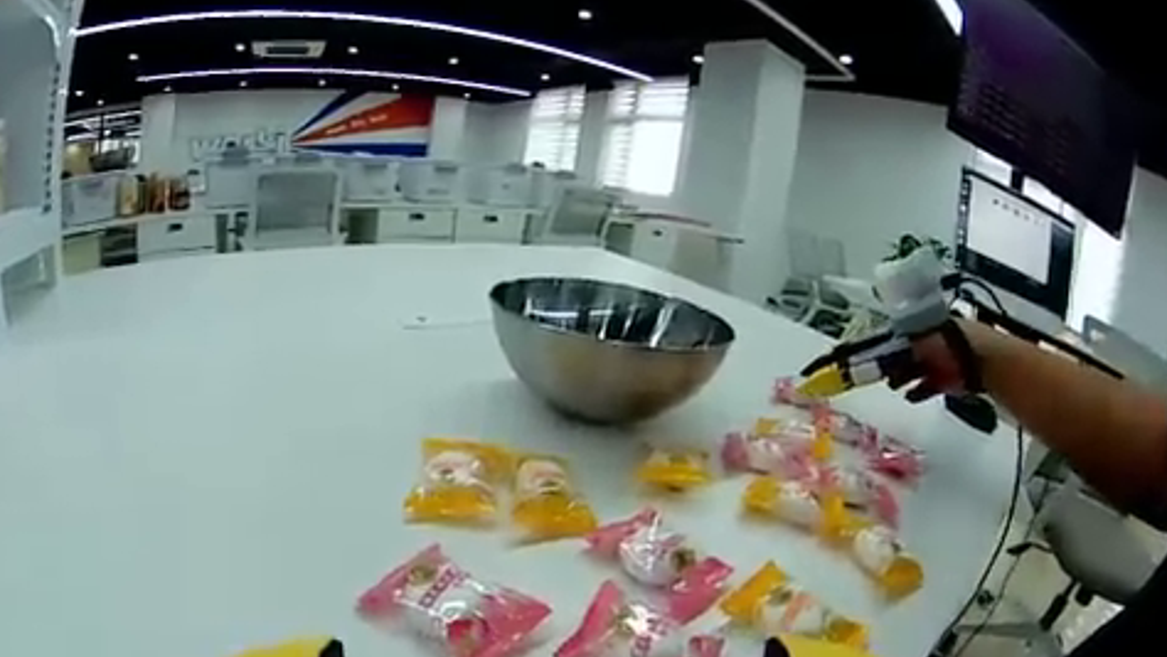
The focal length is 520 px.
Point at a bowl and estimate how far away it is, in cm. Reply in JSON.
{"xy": [606, 350], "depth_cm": 32.9}
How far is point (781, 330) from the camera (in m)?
0.840
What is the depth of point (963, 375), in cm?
38.3
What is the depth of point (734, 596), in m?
0.234
